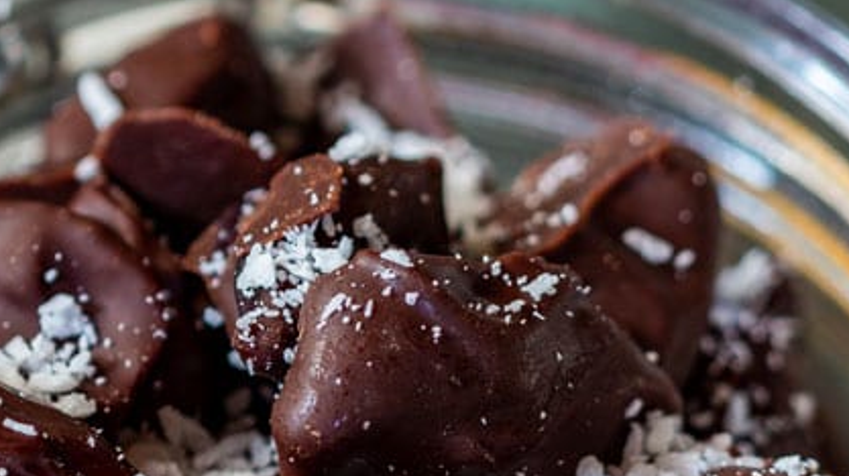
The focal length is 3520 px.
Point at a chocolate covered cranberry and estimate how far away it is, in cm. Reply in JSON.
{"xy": [455, 387], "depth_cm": 20.4}
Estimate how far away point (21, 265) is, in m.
0.217
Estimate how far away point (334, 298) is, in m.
0.203
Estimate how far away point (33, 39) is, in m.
0.255
